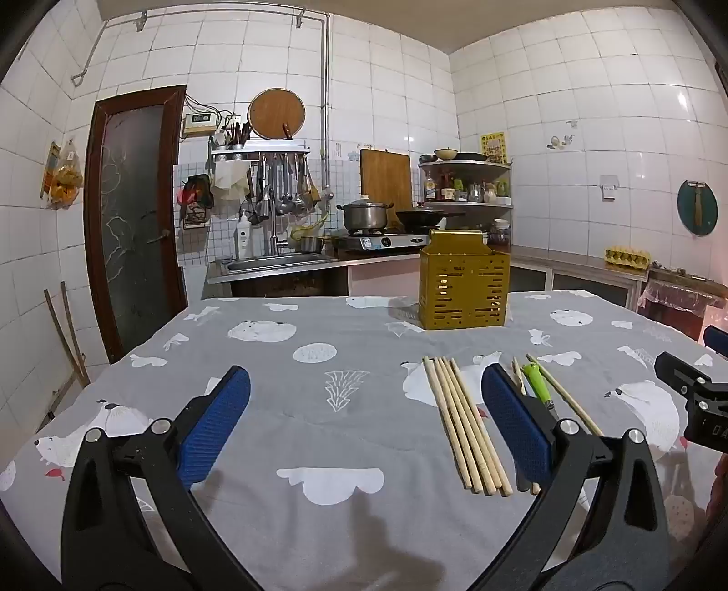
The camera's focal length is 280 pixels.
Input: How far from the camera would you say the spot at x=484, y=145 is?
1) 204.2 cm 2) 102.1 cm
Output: 1
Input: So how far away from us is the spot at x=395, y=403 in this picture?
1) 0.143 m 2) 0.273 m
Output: 2
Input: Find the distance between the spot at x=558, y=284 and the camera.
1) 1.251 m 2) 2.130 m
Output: 1
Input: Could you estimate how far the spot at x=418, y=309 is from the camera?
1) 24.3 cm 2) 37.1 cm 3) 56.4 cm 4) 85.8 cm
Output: 3
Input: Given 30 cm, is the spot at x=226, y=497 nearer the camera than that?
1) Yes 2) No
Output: 1
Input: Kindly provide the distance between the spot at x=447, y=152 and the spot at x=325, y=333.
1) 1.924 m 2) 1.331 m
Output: 1
